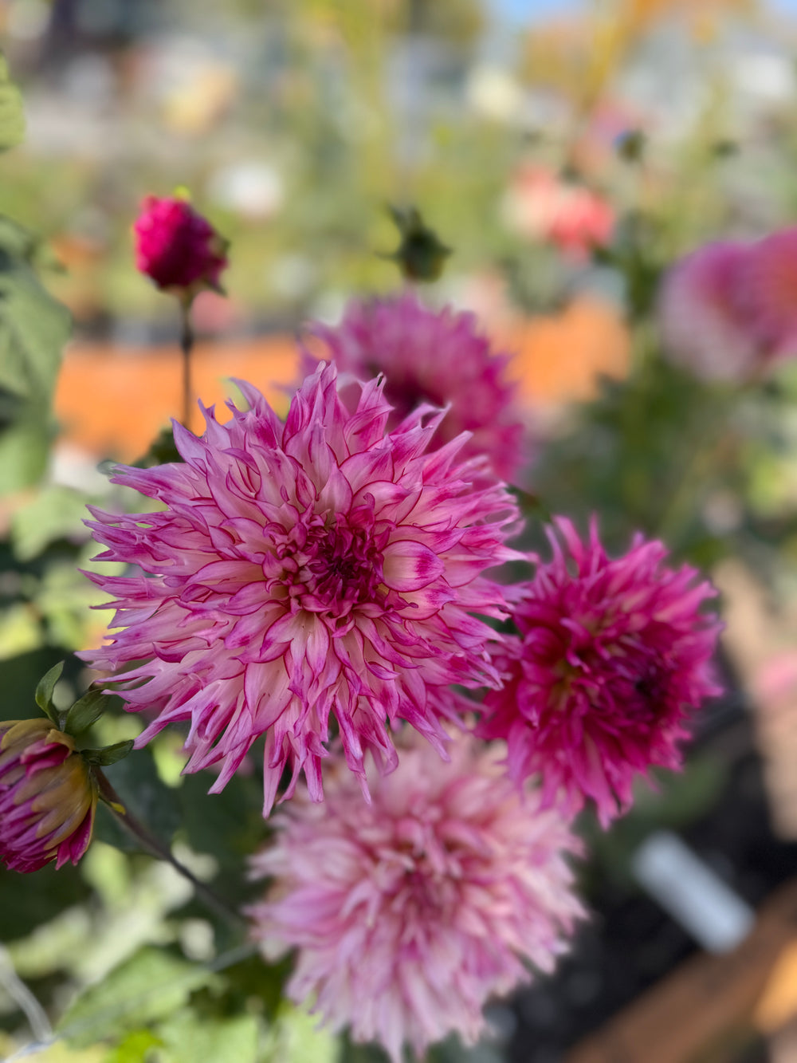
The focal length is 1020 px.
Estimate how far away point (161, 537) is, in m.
0.305
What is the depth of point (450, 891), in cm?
40.9
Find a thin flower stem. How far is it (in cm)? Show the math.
Location: (164, 851)
Opposite edges: (94, 772), (241, 927)
Apparent size = √((241 - 94)² + (927 - 772)²) = 214 px
True size ≈ 7.1 cm
Depth = focal length × true size / apparent size = 1020 × 7.1 / 214 = 33.8 cm
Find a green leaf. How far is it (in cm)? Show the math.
Location: (132, 998)
Opposite edges: (59, 1033), (198, 964)
Apparent size = √((198 - 59)² + (1033 - 964)²) = 155 px
True size ≈ 6.4 cm
Depth = focal length × true size / apparent size = 1020 × 6.4 / 155 = 42.1 cm
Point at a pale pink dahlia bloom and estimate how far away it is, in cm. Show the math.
Location: (304, 583)
Opposite edges: (119, 691), (502, 487)
Apparent size = √((502 - 119)² + (691 - 487)²) = 434 px
True size ≈ 13.2 cm
Depth = focal length × true size / apparent size = 1020 × 13.2 / 434 = 31.0 cm
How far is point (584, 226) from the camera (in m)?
0.890
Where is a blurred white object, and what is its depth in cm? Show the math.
Location: (692, 893)
Opposite edges: (642, 844), (741, 941)
Apparent size = √((741 - 642)² + (941 - 844)²) = 139 px
True size ≈ 11.9 cm
Depth = focal length × true size / apparent size = 1020 × 11.9 / 139 = 87.3 cm
